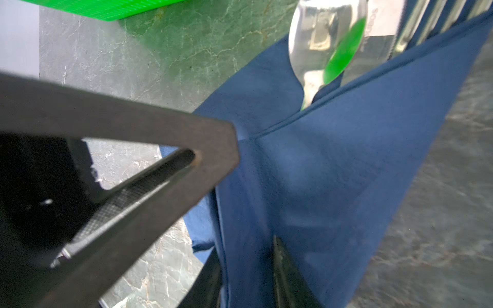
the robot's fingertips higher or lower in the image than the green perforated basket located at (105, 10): lower
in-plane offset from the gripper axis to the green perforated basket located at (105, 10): left: 5.5 inches / up: 4.9 inches
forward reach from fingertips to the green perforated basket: 5.9 inches
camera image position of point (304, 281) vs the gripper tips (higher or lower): lower
